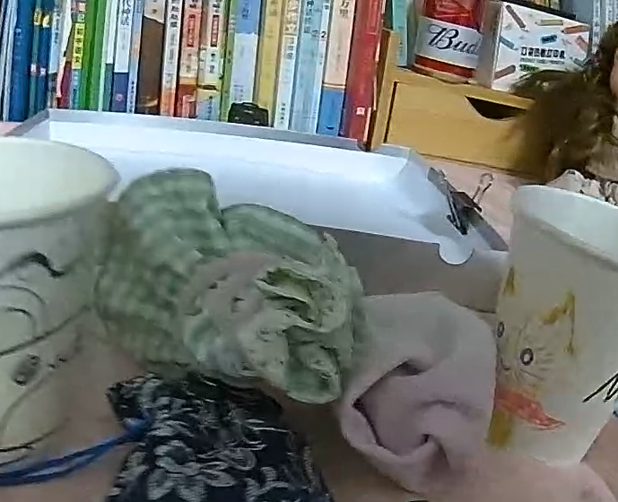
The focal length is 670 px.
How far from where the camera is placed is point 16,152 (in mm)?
200

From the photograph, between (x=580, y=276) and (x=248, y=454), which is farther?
(x=580, y=276)

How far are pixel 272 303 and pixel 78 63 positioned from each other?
18.76 inches

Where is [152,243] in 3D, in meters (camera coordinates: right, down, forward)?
(-0.049, -0.003, 0.208)

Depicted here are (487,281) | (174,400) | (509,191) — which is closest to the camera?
(174,400)

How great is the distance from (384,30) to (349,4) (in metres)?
0.04

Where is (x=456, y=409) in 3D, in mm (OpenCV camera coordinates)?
(46, 47, 197)

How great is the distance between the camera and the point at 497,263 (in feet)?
1.13

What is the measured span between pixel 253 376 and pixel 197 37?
499mm

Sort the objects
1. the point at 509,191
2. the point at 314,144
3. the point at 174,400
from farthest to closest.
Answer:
1. the point at 509,191
2. the point at 314,144
3. the point at 174,400

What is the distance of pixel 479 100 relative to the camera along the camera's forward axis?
2.200 feet

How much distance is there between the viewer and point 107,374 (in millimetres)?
240

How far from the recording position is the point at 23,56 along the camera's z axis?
1.804 feet

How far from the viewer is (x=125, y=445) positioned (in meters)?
0.20

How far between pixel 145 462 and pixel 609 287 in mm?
155

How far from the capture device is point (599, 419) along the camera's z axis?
0.769 ft

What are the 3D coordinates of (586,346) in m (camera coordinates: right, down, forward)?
(0.097, 0.030, 0.217)

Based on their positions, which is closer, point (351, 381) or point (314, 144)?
point (351, 381)

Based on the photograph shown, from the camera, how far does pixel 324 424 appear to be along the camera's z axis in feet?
0.78

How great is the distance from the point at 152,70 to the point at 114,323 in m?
0.44

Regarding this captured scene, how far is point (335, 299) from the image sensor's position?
184 mm

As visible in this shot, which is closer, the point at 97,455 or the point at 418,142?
the point at 97,455

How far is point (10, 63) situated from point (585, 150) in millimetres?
520
